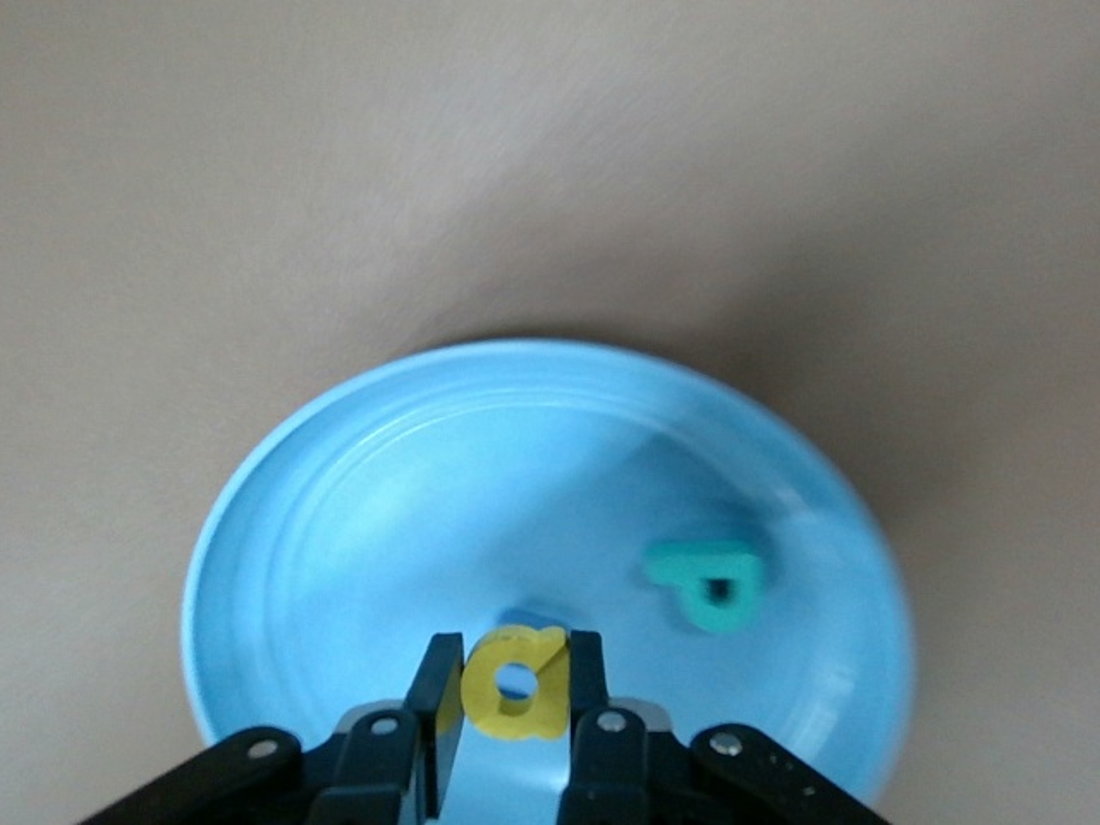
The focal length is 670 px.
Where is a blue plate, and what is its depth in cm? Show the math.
Pixel: (471, 488)
Endpoints: (205, 526), (899, 586)
Apparent size = √((899 - 205)² + (586 - 526)²) = 697 px
Real size ≈ 17.8 cm
Distance from the camera = focal length × real size / apparent size = 670 × 17.8 / 697 = 17.1 cm
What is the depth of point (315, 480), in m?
0.183
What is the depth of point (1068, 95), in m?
0.159
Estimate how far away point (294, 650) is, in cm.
20.1
